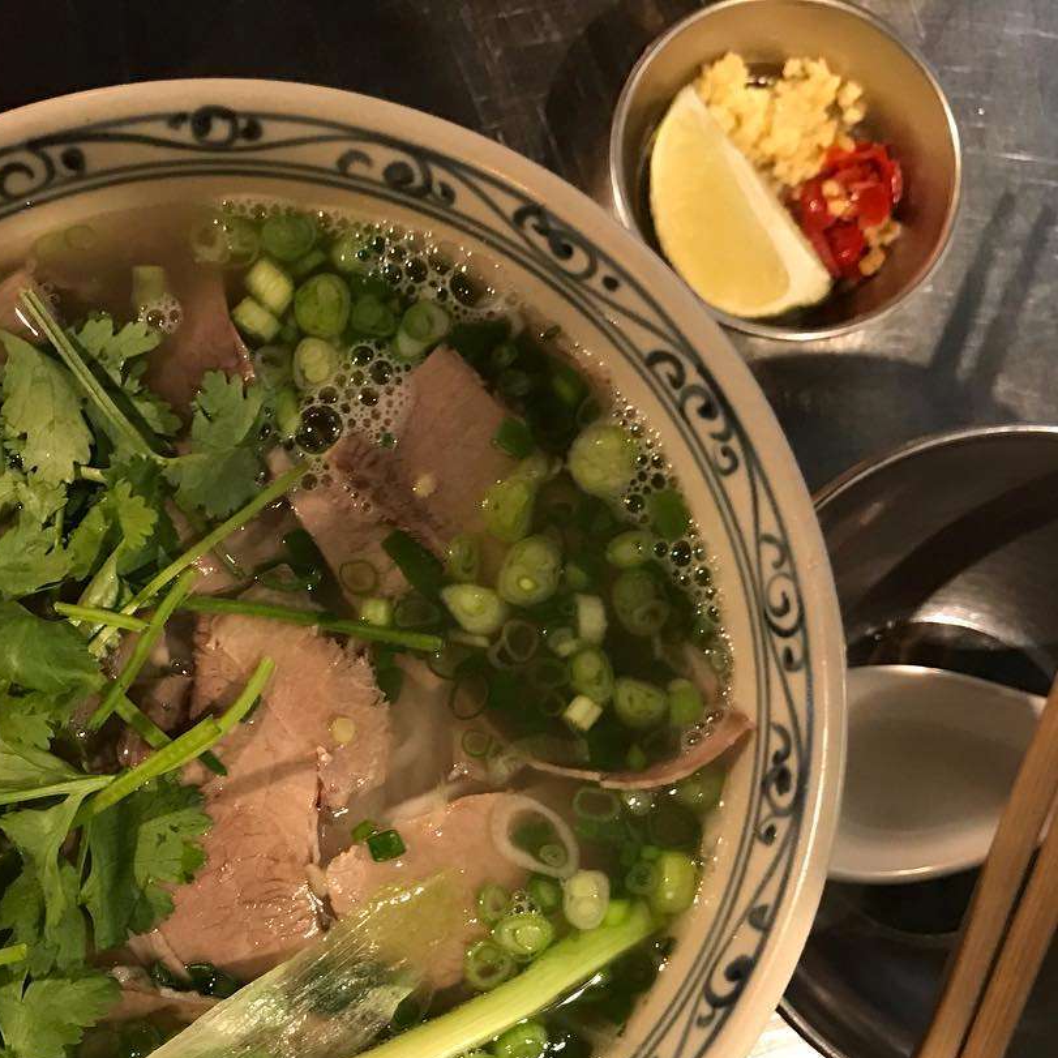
The length of the sliced beef at x=272, y=793 is what?
Options: 259 millimeters | 128 millimeters | 31 millimeters | 63 millimeters
63 millimeters
Tell me the width of the lemon wedge at x=725, y=221 in the real world.
Options: 23 millimeters | 42 millimeters
23 millimeters
Quick check: width of the minced garlic at x=782, y=112?
Options: 30 millimeters | 7 millimeters | 19 millimeters | 12 millimeters
30 millimeters
